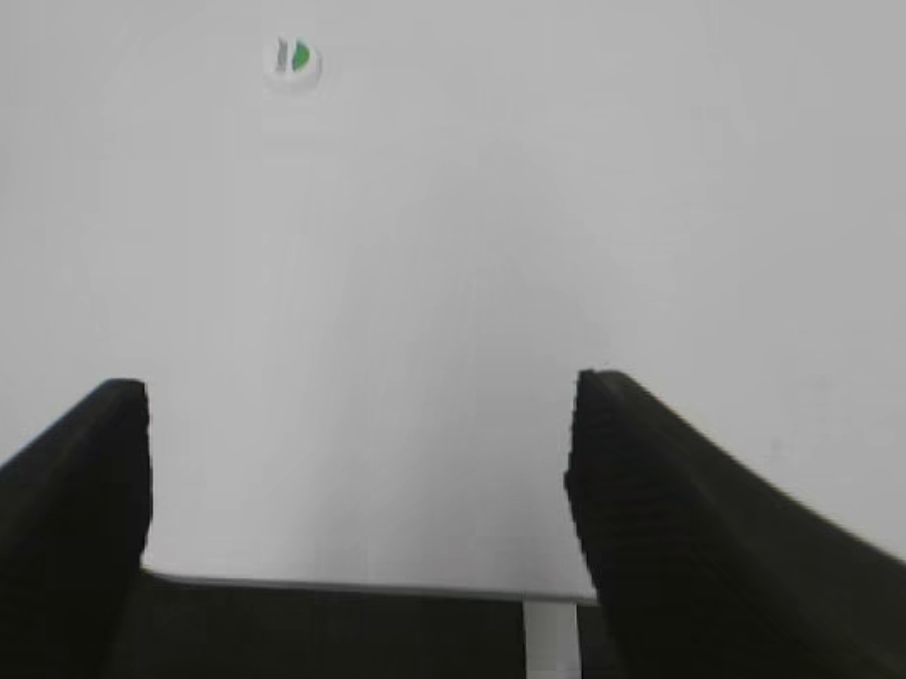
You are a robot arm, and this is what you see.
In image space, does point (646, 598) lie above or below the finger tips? below
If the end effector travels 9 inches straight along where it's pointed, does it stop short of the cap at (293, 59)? yes
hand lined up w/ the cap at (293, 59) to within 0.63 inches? no
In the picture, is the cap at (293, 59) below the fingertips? no
